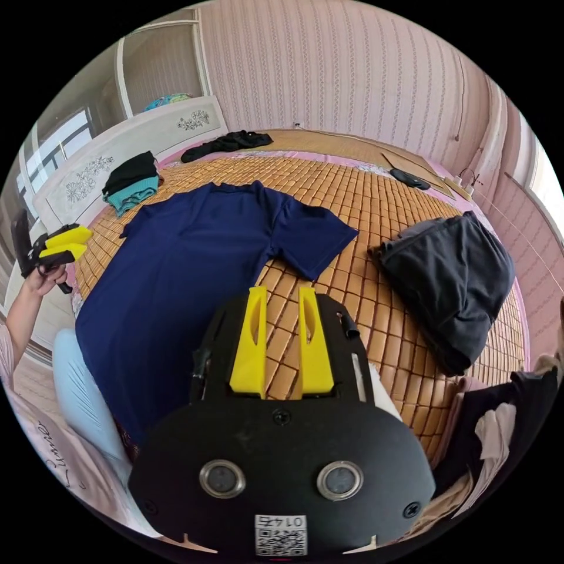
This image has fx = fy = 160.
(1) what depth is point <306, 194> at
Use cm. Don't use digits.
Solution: Thirty-eight centimetres.
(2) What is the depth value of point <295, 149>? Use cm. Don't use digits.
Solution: Sixty-seven centimetres.
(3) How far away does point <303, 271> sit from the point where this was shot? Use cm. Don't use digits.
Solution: Twenty-four centimetres.
